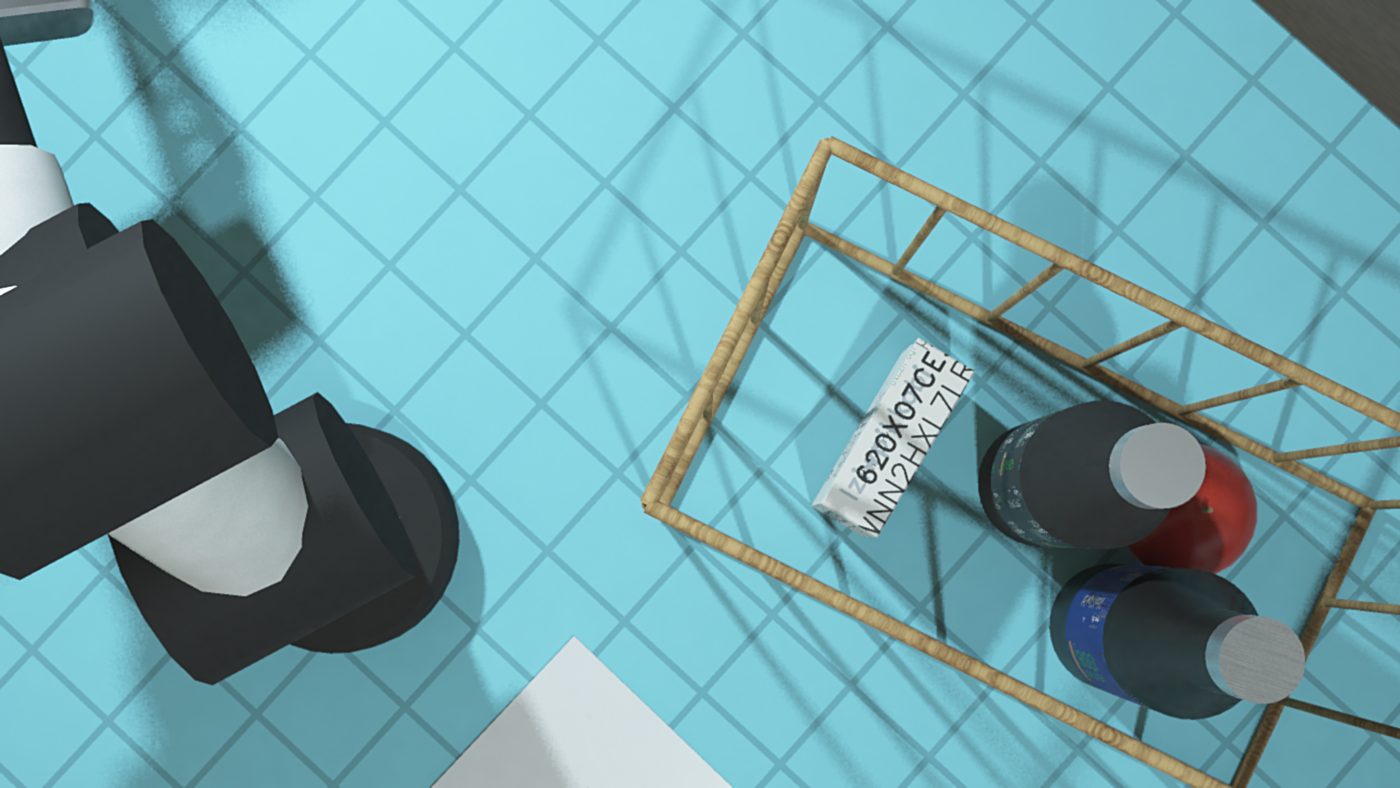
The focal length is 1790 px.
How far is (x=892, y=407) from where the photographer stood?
79.2cm

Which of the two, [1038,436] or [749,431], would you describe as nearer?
[1038,436]

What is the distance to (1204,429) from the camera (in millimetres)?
857

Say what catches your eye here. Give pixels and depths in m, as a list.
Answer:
- box (893,439): 0.791 m

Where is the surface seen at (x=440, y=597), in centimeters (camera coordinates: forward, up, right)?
(84.9, -9.6, -12.3)

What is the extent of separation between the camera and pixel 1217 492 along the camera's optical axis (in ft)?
2.636

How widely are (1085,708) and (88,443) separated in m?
0.506

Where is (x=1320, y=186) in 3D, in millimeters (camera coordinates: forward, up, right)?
(872, 101, 301)

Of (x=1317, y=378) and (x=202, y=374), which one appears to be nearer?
(x=202, y=374)

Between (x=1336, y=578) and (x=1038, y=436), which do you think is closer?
(x=1038, y=436)

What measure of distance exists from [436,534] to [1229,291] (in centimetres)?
39.6

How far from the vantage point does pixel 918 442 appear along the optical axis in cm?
79.0

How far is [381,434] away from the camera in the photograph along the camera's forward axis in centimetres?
83.1

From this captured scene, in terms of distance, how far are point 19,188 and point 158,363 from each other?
154 millimetres

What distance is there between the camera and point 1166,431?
2.072ft

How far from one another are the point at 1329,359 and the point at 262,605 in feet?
1.693

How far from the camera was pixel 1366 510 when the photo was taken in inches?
33.56

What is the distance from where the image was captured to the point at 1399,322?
86.7cm
